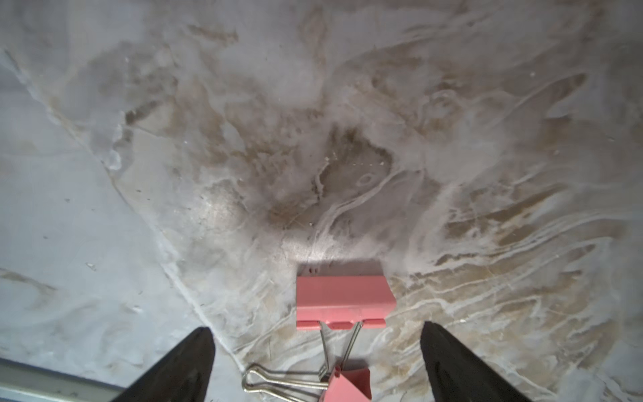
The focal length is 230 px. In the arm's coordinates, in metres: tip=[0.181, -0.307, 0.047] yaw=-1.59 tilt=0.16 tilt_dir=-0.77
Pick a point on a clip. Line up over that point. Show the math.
Clip: at (342, 300)
Spot straight below the gripper: (312, 297)
Offset right in the picture ~ 0.015 m
Offset up in the picture ~ -0.003 m
Picture right, in the arm's axes = (cos(yaw), sin(yaw)) = (cos(-1.59), sin(-1.59)) = (-0.019, -1.000)
Picture up, in the arm's axes = (-sin(yaw), cos(yaw)) = (1.000, -0.019)
Move = offset right * picture right + offset up * picture up = 0.015 * (-0.019, -1.000) + (-0.003) * (1.000, -0.019) = (-0.003, -0.015) m
New position = tip + move = (0.181, -0.307) + (-0.003, -0.015) = (0.178, -0.322) m
Distance to move = sqrt((-0.003)**2 + (-0.015)**2) = 0.015 m
Already lined up (within 0.02 m)? 0.015 < 0.02, so yes
